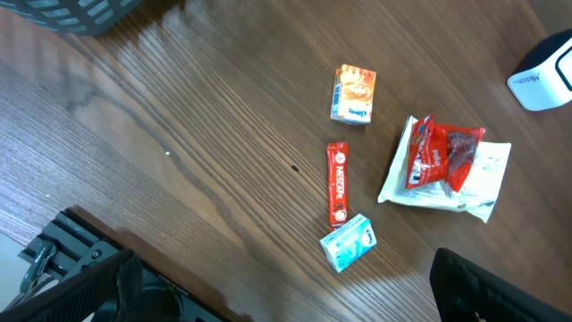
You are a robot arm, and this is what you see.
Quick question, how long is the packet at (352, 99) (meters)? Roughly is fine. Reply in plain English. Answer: Best guess, 0.08 m.
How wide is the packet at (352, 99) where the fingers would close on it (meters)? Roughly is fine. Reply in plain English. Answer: I'd say 0.05 m.
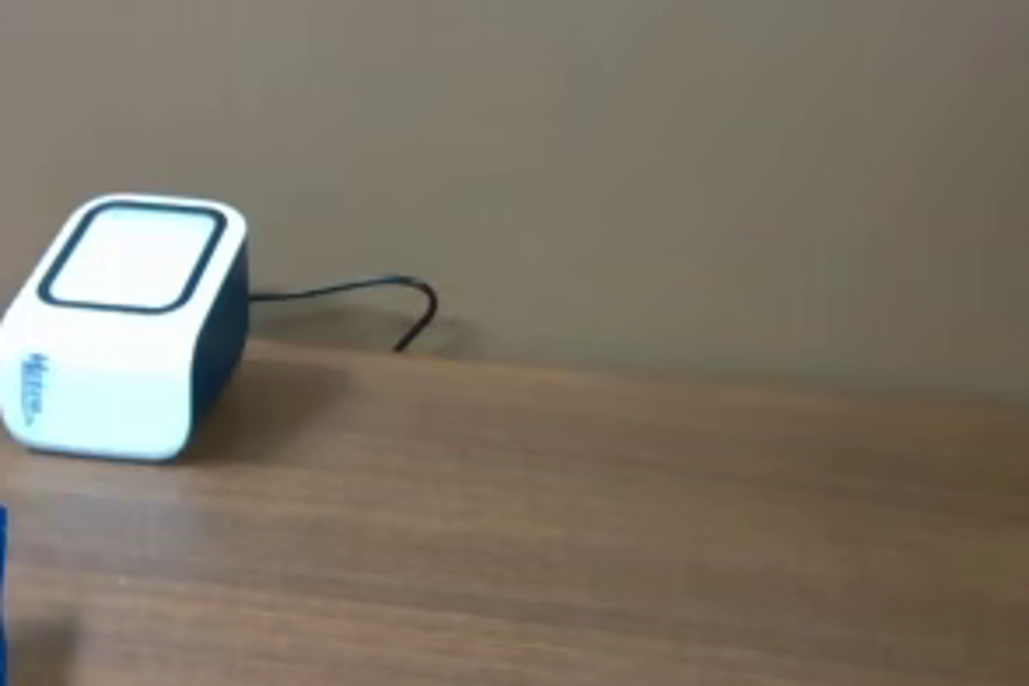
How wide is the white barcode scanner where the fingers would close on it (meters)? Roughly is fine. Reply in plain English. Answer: I'd say 0.11 m.
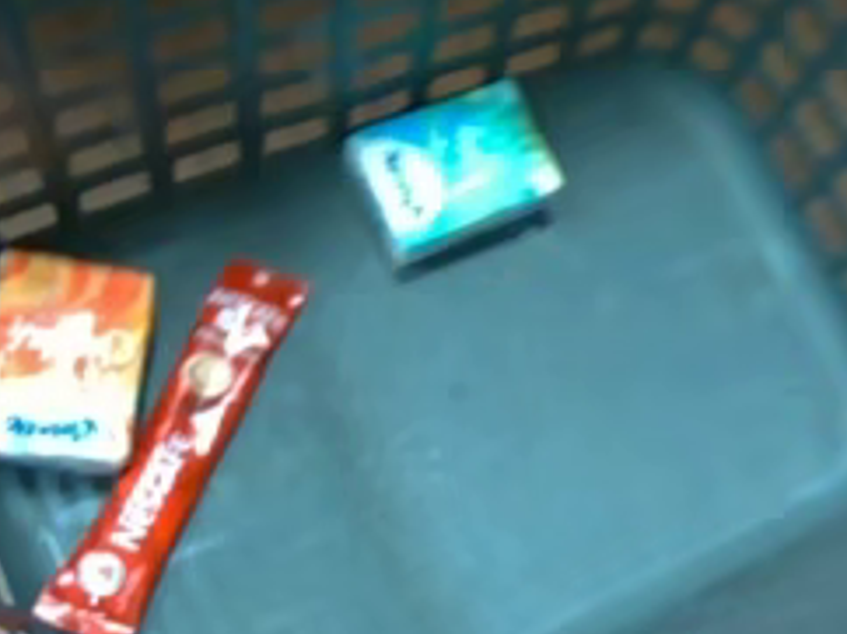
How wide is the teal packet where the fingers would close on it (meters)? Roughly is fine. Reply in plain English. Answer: I'd say 0.08 m.
